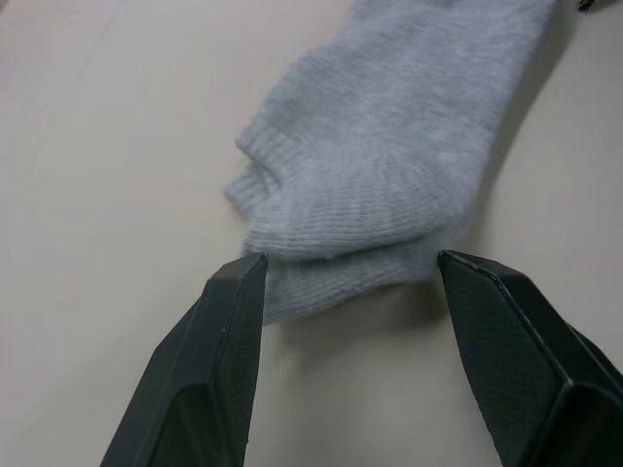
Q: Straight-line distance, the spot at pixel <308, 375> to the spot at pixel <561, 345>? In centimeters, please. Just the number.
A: 6.3
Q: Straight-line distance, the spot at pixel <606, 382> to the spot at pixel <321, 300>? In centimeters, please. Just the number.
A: 6.4
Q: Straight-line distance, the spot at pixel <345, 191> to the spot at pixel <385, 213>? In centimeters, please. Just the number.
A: 1.2
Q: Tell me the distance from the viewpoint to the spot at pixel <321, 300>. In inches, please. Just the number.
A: 4.1
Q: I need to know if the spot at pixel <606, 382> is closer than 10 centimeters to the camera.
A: Yes.
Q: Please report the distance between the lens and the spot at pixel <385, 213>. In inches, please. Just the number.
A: 3.5
